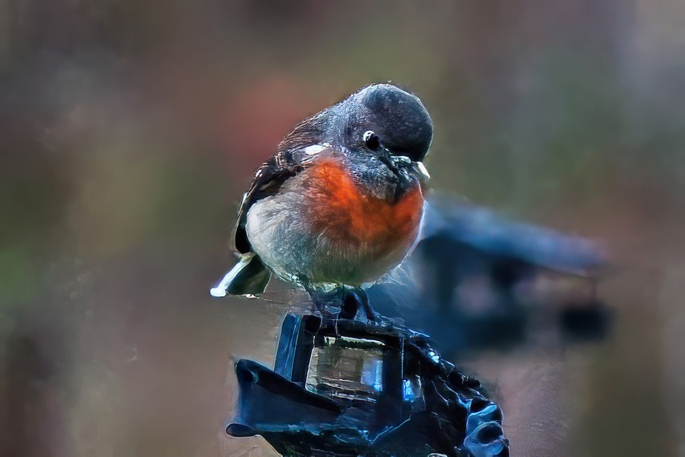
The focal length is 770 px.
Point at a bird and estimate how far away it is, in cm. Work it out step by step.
Position in the image: (335, 199)
Edges: (257, 294), (415, 97)
Apparent size = √((415 − 257)² + (294 − 97)²) = 253 px
Real size ≈ 9.0 cm
Distance = focal length × real size / apparent size = 770 × 9.0 / 253 = 27.4 cm
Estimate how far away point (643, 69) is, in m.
0.333
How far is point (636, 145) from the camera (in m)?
0.329
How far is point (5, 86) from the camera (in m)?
0.363
